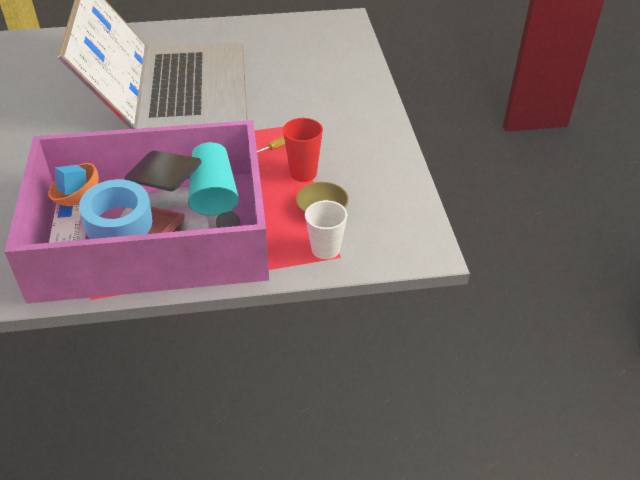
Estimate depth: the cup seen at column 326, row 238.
1.23 m
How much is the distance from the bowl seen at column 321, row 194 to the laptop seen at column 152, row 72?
0.58 m
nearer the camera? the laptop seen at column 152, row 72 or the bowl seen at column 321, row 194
the bowl
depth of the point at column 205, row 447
2.05 m
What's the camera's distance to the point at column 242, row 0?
4.00 m
